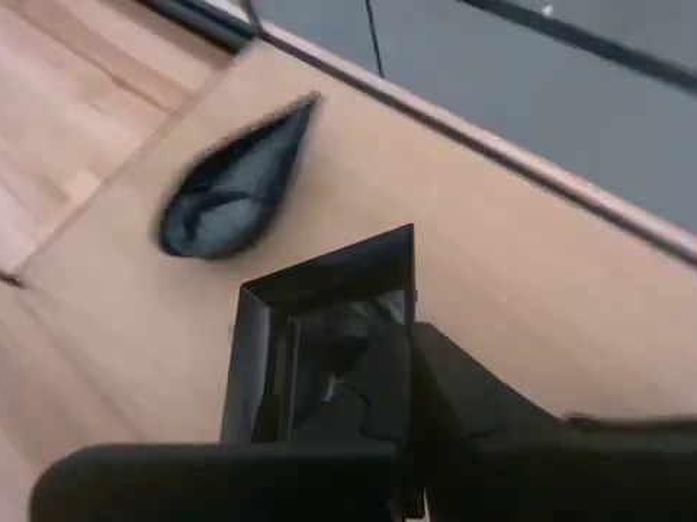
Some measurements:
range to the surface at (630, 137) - 118.6 cm.
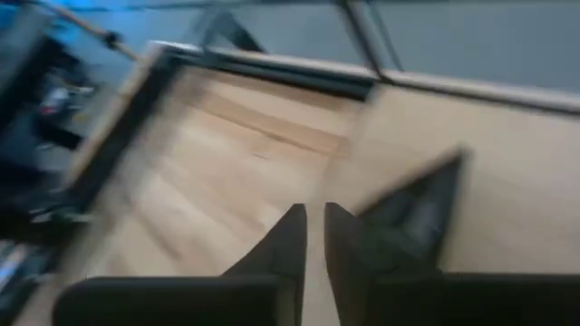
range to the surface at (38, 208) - 46.0 cm.
